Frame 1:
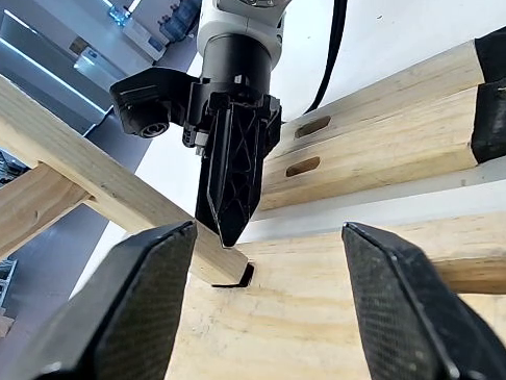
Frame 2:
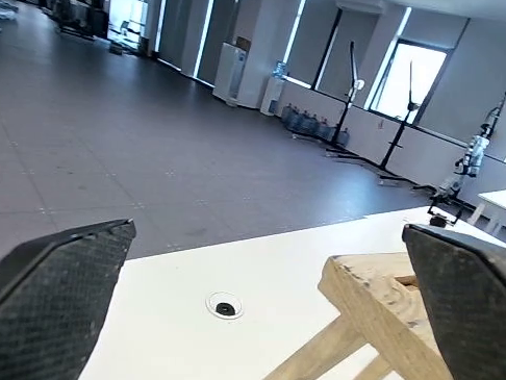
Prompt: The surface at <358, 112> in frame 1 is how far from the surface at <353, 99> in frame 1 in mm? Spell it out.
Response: Nineteen millimetres.

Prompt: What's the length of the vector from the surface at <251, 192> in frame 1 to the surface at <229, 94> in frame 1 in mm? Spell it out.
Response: Sixty-five millimetres.

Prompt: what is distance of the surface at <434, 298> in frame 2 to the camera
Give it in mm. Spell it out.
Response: Seventy-three millimetres.

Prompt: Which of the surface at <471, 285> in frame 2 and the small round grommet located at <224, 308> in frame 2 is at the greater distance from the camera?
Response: The small round grommet located at <224, 308> in frame 2.

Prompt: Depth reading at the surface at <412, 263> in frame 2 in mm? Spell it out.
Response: Eighty-eight millimetres.

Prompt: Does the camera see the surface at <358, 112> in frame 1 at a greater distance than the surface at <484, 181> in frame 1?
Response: Yes.

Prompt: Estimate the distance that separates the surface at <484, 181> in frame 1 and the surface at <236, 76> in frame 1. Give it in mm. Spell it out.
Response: One hundred fifty-six millimetres.

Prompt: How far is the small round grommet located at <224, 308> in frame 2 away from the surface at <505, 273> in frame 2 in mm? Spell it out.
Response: Four hundred fifty-nine millimetres.

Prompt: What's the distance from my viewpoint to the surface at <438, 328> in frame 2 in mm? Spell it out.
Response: Seventy-two millimetres.

